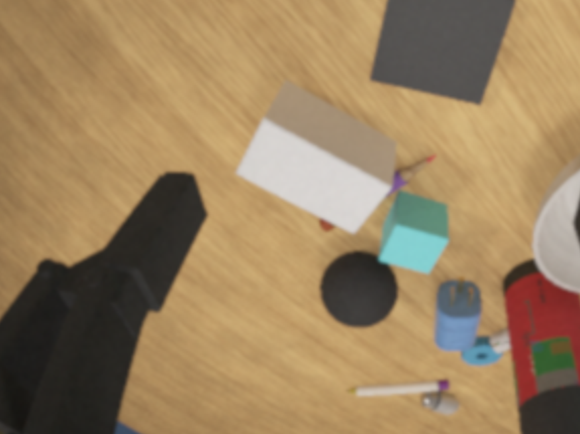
- What's the camera's distance to the bottle at pixel x=556, y=386?
A. 231mm
B. 331mm
C. 113mm
D. 161mm
- A
- What's the camera's distance to the gear at pixel x=481, y=352?
A. 1215mm
B. 210mm
C. 377mm
D. 676mm
- C
- What's the camera's distance to the tile at pixel x=441, y=35?
A. 210mm
B. 403mm
- A
- What's the camera's distance to the block at pixel x=320, y=158?
A. 118mm
B. 234mm
C. 465mm
- B
- What's the camera's distance to point x=399, y=99?
A. 165mm
B. 567mm
C. 249mm
D. 375mm
- C
- What's the camera's distance to the cube at pixel x=415, y=233?
A. 268mm
B. 190mm
- A
